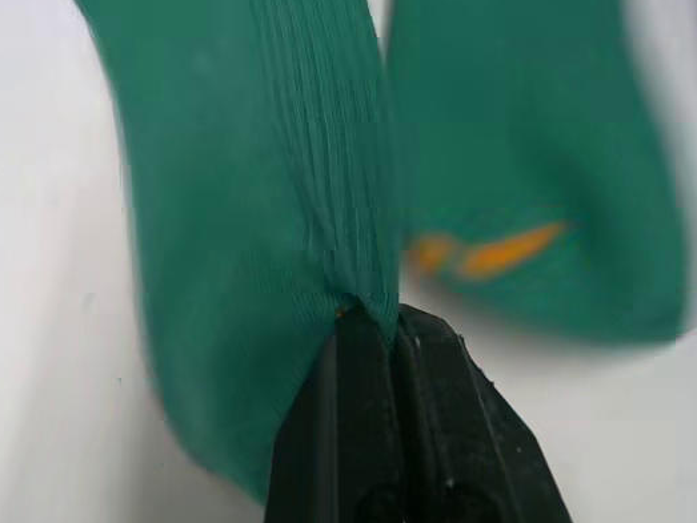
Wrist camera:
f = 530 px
what is distance of the spot at (127, 453) to the camera
Use millimeters. The camera is 124 mm from the spot at (127, 453).
Pick the nearer of the spot at (499, 435) and the spot at (632, 99). The spot at (499, 435), it seems.
how far the spot at (499, 435) from the spot at (293, 258)
Use millimeters. ~52 mm
dist the spot at (127, 453) to the spot at (632, 99) (millimeters)? ~169 mm
Is the spot at (349, 244) farther from the camera than the spot at (83, 385), or is it the other way around? That's the spot at (83, 385).
